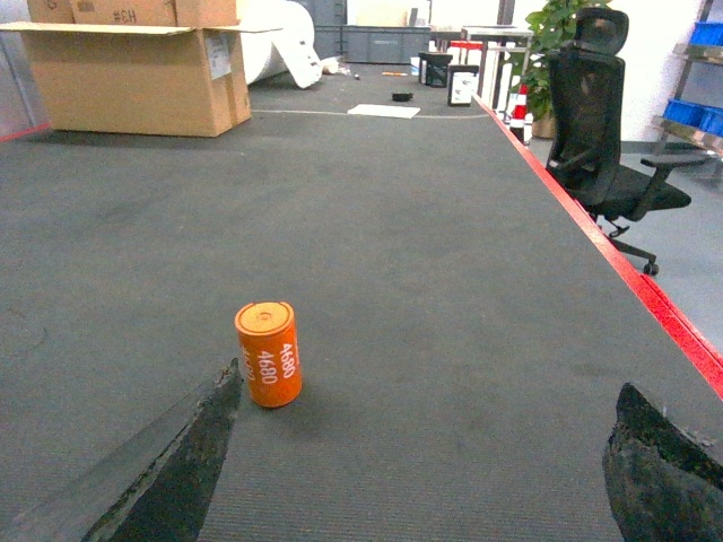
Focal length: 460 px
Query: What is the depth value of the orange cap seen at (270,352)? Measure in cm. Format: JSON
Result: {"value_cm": 35}
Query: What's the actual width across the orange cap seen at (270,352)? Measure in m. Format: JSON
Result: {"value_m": 0.04}
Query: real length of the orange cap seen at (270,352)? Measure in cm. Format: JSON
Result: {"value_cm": 9}
